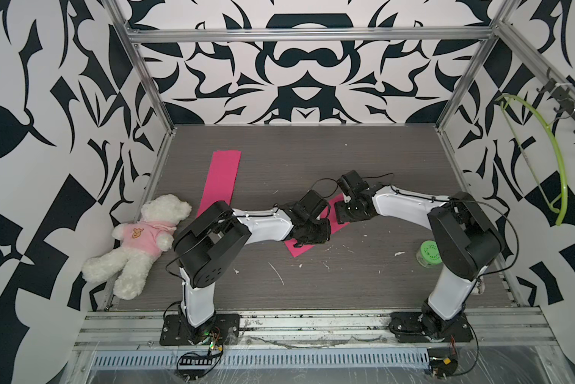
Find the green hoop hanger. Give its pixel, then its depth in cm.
(501, 99), 90.9 cm
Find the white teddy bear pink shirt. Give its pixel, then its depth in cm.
(142, 240), 83.1 cm
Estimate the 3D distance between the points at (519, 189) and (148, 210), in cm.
111.0
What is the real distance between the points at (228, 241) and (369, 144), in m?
0.848
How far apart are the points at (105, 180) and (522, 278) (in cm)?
128.0
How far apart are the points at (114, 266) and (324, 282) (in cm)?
58.6
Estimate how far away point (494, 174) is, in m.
0.960
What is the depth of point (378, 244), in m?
0.905
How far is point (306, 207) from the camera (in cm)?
74.3
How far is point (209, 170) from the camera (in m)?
1.082
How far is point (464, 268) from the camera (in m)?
0.488
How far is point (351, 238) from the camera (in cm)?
92.3
